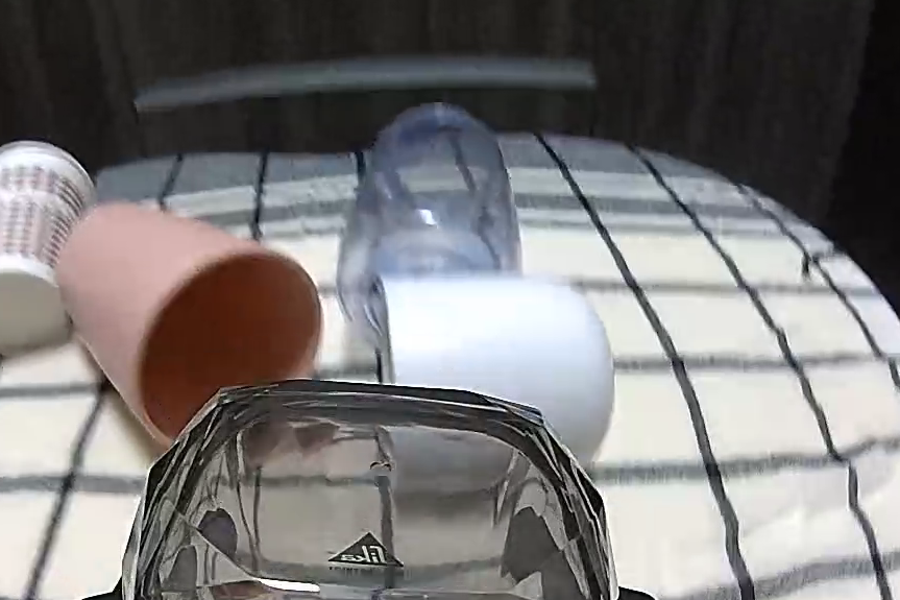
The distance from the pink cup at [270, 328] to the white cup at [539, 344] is 106 mm.
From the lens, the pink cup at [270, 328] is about 237 mm away.
